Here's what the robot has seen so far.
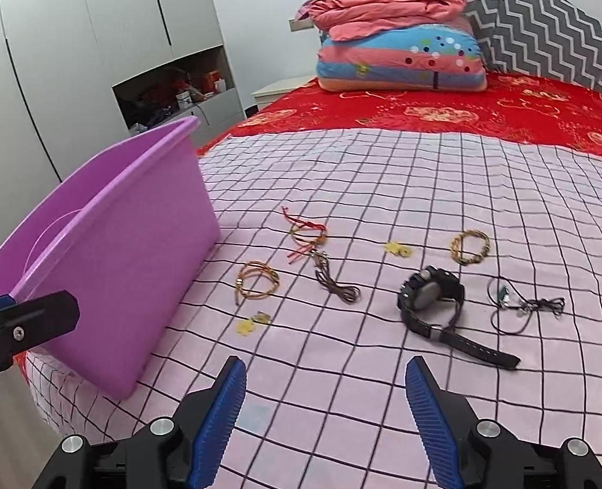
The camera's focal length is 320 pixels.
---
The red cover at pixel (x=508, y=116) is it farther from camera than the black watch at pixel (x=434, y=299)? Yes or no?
yes
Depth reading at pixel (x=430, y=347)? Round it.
Close to 27 cm.
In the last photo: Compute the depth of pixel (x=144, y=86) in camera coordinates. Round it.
About 192 cm.
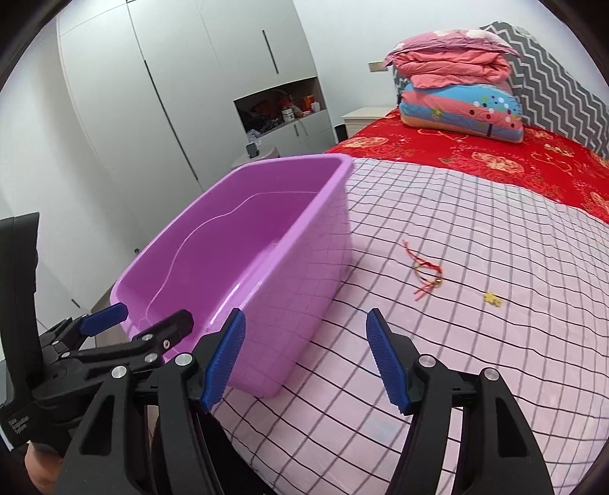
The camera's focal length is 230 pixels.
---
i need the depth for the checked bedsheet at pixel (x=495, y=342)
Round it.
Looks like 24 cm.
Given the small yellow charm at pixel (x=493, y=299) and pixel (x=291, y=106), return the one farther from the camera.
Pixel (x=291, y=106) is more distant.
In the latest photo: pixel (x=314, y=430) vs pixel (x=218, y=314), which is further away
Pixel (x=218, y=314).
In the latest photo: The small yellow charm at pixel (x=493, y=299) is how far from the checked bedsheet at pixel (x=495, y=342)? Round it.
I get 8 cm.
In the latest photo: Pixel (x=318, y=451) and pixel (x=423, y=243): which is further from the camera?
It would be pixel (x=423, y=243).
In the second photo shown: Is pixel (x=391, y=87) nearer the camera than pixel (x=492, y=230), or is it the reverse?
Pixel (x=492, y=230) is nearer the lens.
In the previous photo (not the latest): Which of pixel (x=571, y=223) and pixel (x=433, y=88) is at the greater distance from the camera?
It's pixel (x=433, y=88).
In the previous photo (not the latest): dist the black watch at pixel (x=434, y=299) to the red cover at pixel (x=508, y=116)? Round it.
About 81 cm, straight-line.
